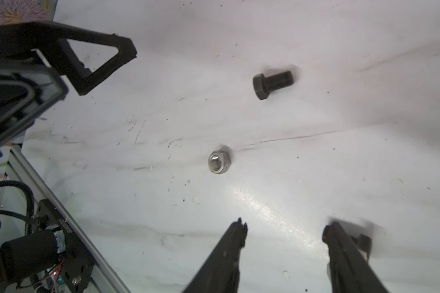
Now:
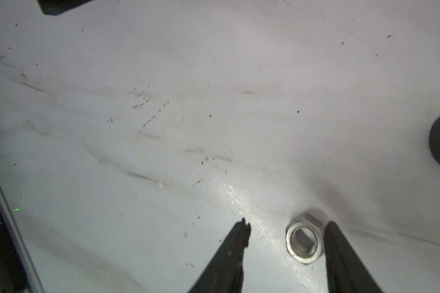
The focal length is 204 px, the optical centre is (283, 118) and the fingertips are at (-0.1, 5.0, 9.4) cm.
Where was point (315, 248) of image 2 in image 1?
[221, 162]
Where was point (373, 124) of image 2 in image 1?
[237, 92]
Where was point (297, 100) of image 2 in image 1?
[205, 93]
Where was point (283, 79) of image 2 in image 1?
[196, 85]
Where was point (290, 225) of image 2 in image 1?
[209, 157]
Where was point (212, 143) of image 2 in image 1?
[171, 133]
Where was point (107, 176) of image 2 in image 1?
[123, 176]
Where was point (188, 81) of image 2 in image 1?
[152, 104]
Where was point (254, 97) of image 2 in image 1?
[185, 100]
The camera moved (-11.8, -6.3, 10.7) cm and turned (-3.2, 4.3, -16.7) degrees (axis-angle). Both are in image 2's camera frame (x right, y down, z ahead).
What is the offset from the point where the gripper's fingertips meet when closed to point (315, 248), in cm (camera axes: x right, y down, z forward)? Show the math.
Same point in image 1: (221, 162)
Lens distortion: small
With the camera's turn undone = (221, 162) rotated by (3.2, -4.3, 16.7) degrees = (196, 129)
Parallax in x = 196 − 315 = -119 px
Pixels from centre = 196 − 283 = -87 px
Depth = (focal length × move right − pixels from centre × move ahead) ÷ parallax = (204 × (-11.8) − (-87) × 10.7) ÷ (-119) = (-2407.2 − (-930.9)) ÷ (-119) = -1476.3 ÷ (-119) = 12.4 cm
Right of the camera ≈ 2.0 cm
Down from the camera ≈ 7.4 cm
Offset = (right, down, depth) − fingertips = (2.0, 7.4, 12.4) − (-0.1, 5.0, 9.4) = (2.1, 2.4, 3.0) cm
Between the fingers? no
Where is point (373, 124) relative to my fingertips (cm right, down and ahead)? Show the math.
Same point in image 1: (237, 92)
Lens distortion: small
With the camera's turn undone = (237, 92) rotated by (3.2, -4.3, 16.7) degrees = (232, 65)
Parallax in x = 232 − 373 = -141 px
Pixels from centre = 232 − 283 = -51 px
Depth = (focal length × move right − pixels from centre × move ahead) ÷ parallax = (204 × (-11.8) − (-51) × 10.7) ÷ (-141) = (-2407.2 − (-545.7)) ÷ (-141) = -1861.5 ÷ (-141) = 13.2 cm
Right of the camera = (x − centre x) × depth ÷ focal length = (373 − 283) × 13.2 ÷ 204 = 5.8 cm
Down from the camera = (y − centre y) × depth ÷ focal length = (124 − 118) × 13.2 ÷ 204 = 0.4 cm
Offset = (right, down, depth) − fingertips = (5.8, 0.4, 13.2) − (-0.1, 5.0, 9.4) = (5.9, -4.6, 3.8) cm
Between the fingers? no
